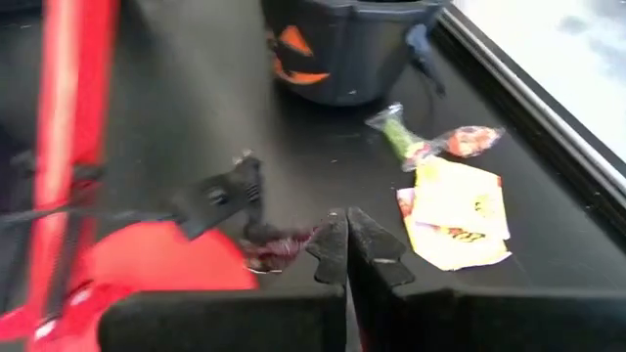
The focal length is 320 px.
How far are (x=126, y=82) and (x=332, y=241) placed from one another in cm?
35.3

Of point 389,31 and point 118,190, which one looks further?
point 118,190

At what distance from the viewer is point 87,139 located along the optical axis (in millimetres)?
150

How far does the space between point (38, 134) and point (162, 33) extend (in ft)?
0.569

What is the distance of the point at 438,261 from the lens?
0.271 m

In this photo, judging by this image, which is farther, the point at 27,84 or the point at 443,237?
the point at 27,84

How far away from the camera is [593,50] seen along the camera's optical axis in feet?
5.575

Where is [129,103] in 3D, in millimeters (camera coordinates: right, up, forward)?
(-190, 76, 328)

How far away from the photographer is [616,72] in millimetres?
1625

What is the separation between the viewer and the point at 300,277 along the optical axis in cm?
6.2

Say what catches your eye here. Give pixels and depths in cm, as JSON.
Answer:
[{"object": "dark reddish candy", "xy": [277, 247], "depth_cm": 27.2}, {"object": "yellow wrapper", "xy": [452, 217], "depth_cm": 28.2}]

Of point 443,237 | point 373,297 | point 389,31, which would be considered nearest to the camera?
point 373,297

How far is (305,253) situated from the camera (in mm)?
72

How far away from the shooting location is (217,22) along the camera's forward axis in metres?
0.396

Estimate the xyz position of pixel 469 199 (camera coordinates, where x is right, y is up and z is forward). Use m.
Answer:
(0.144, -0.022, 0.288)

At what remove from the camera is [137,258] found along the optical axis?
0.240 meters

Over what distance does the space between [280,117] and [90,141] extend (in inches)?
7.96

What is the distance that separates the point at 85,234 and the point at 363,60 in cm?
23.0
